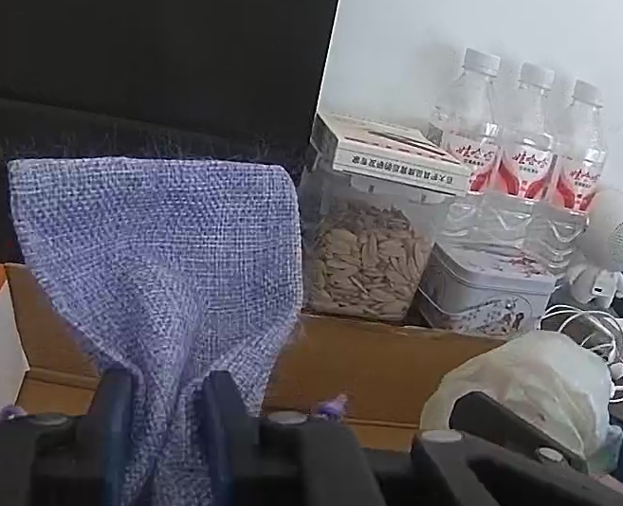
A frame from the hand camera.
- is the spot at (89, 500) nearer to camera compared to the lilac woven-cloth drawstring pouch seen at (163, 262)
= yes
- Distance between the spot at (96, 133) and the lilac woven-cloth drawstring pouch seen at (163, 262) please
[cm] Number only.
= 35.7
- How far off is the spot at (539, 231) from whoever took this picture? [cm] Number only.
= 66.0
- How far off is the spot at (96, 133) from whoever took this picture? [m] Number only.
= 0.484
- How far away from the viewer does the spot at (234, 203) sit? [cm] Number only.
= 17.1
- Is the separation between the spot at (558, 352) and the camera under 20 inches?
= yes
